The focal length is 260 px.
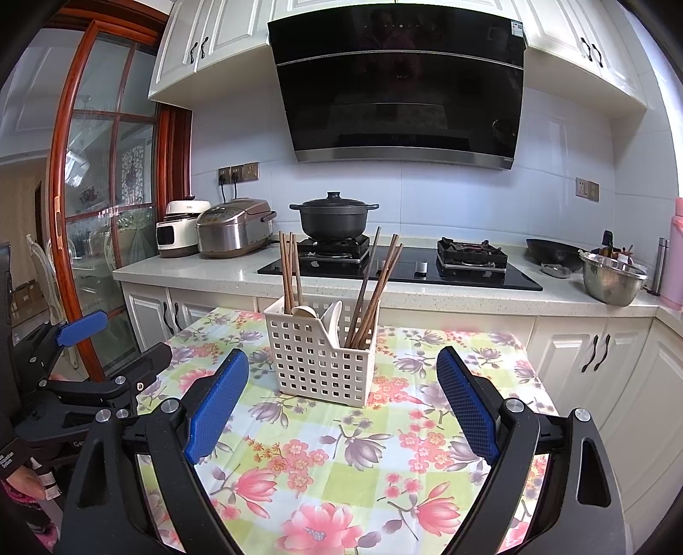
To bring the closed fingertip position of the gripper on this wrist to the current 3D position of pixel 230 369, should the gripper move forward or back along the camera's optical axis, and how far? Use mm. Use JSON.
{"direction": "back", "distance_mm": 27}

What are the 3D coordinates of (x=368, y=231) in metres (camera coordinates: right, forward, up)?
(0.111, 1.150, 0.226)

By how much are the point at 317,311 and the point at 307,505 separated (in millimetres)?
285

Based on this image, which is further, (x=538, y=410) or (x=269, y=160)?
(x=269, y=160)

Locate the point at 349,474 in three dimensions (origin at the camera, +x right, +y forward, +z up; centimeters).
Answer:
(0.8, 25.2, -22.7)

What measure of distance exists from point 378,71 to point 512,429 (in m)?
1.003

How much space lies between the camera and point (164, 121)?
104.5 cm

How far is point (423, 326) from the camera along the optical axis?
59.8cm

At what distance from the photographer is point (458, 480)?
224 millimetres

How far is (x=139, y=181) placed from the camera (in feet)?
3.512

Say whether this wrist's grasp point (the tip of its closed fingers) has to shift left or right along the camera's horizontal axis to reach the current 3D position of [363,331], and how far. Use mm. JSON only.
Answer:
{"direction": "right", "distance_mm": 27}

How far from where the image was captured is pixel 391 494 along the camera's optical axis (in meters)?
0.221

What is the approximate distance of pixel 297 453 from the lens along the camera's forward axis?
0.282m

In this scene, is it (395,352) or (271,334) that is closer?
(271,334)

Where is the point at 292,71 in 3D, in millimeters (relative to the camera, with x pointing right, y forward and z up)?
(-188, 724, 775)

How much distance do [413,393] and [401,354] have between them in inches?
4.74

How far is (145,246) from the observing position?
126.7 centimetres

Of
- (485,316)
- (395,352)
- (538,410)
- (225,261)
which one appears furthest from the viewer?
(225,261)

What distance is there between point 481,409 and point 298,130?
3.577 ft

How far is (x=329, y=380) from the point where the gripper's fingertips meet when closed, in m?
0.252

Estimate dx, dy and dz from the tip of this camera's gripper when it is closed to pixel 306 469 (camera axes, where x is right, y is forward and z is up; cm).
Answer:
(-4.5, 12.8, -18.9)

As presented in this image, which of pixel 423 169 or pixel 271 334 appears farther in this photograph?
pixel 423 169

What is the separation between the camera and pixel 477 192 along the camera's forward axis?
38.79 inches

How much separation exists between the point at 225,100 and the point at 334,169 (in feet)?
2.553

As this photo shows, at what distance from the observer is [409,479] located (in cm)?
23.8

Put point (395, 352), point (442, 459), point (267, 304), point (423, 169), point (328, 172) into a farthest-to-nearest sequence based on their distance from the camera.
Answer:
point (328, 172) > point (423, 169) > point (267, 304) > point (395, 352) > point (442, 459)

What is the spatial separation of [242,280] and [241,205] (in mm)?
402
